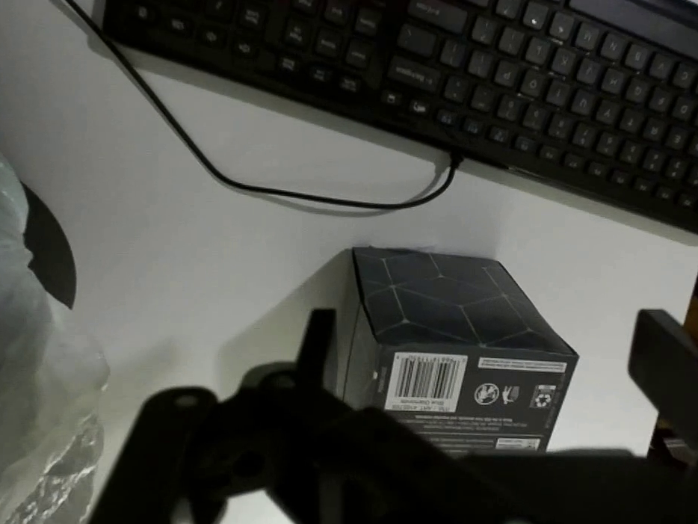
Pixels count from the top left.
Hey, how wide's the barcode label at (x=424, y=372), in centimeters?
4.0cm.

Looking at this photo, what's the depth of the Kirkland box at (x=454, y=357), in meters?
0.288m.

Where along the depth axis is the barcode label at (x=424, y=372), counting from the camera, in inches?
11.4in.

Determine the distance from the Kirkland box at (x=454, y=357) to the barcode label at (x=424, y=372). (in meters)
0.018m.

